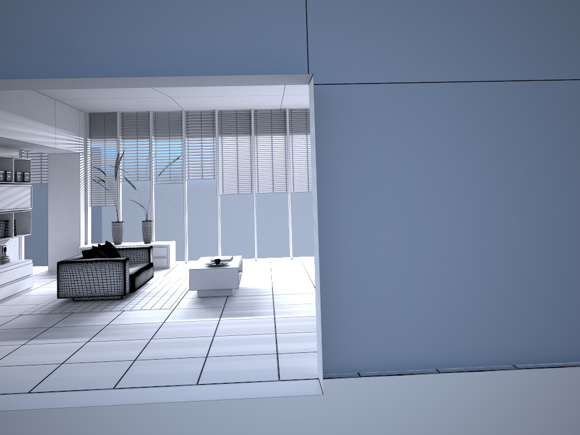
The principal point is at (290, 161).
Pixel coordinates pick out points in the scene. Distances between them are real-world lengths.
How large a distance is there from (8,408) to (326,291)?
91.1 inches

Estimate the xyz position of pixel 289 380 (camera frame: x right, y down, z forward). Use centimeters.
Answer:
(0, 162, 368)

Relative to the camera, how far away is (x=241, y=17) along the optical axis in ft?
12.8

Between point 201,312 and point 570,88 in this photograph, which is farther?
point 201,312

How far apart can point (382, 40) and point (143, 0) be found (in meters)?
1.89

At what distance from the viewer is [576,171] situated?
397 centimetres

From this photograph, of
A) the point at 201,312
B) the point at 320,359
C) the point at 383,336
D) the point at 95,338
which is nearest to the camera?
the point at 320,359

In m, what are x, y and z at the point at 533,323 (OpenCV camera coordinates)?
(1.90, 1.26, 3.89)

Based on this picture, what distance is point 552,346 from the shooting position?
3.88 m

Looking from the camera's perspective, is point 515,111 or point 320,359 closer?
point 320,359

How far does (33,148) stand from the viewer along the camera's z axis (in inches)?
330

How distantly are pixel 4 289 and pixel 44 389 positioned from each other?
3767 millimetres

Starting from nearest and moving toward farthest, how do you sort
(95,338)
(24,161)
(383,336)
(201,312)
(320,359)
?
1. (320,359)
2. (383,336)
3. (95,338)
4. (201,312)
5. (24,161)

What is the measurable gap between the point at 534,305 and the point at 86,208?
27.4 feet

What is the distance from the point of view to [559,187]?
3957 millimetres

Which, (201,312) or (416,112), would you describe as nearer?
(416,112)

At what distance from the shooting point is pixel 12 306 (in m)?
6.44

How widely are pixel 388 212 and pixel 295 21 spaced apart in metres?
1.67

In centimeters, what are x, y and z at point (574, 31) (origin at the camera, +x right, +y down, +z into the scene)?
(230, -106, 404)

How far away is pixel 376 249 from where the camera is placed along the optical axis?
3859mm

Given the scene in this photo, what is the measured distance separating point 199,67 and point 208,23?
355 millimetres

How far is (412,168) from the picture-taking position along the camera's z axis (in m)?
3.91

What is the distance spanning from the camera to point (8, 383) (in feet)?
12.4
